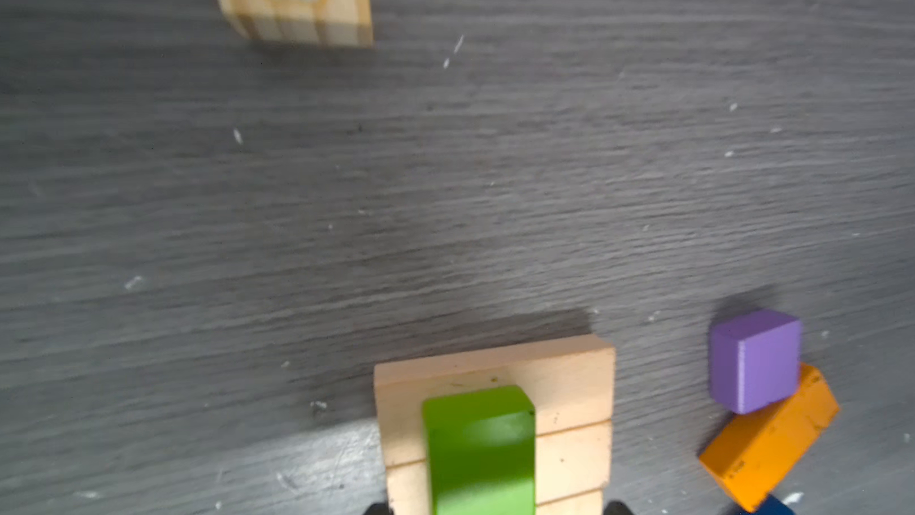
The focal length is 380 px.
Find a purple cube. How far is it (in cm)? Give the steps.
Location: (753, 342)
Opposite edges: (710, 362), (798, 362)
Span in the image = 798 - 710 = 88 px
Actual span ≈ 3.2 cm
Depth = focal length · actual span / span in the image = 380 · 3.2 / 88 = 13.8 cm
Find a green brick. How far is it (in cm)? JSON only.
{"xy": [481, 425], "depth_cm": 9.7}
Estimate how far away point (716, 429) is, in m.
0.164
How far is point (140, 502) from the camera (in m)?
0.105
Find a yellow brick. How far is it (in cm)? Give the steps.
Location: (757, 448)
Opposite edges: (722, 488), (821, 375)
Span in the image = √((821 - 722)² + (488 - 375)²) = 150 px
Actual span ≈ 5.9 cm
Depth = focal length · actual span / span in the image = 380 · 5.9 / 150 = 14.9 cm
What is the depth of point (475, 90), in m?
0.106
